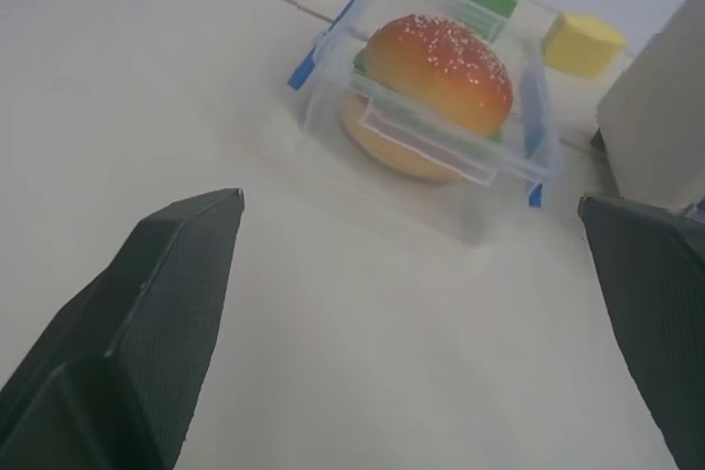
* **the yellow block seen at column 583, row 42 real width:** 7.4 cm.
* **less depth (the container seen at column 431, row 114 vs the yellow block seen at column 583, row 42):** The container.
* **Euclidean distance the container seen at column 431, row 114 to the yellow block seen at column 583, row 42:** 30.5 cm.
